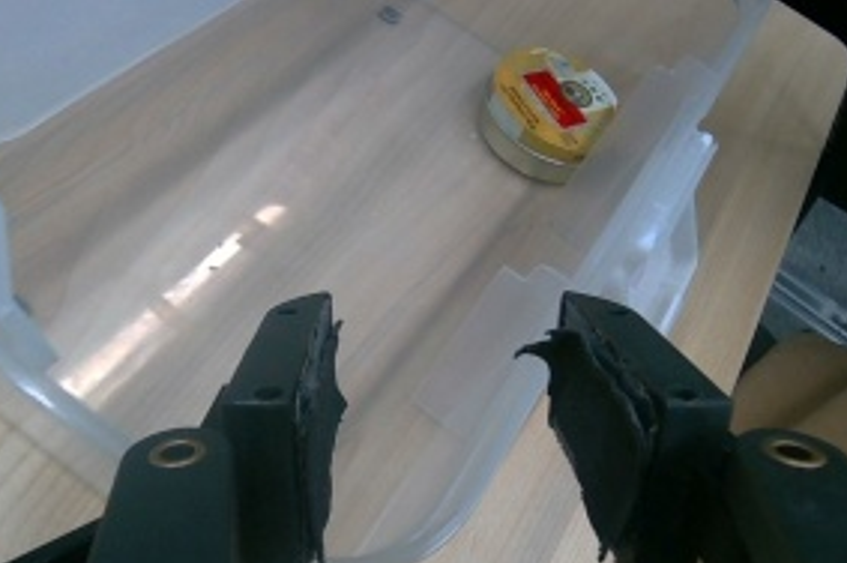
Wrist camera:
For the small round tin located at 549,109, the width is 5.6 centimetres.
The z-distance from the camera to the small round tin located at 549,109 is 31.0 centimetres.
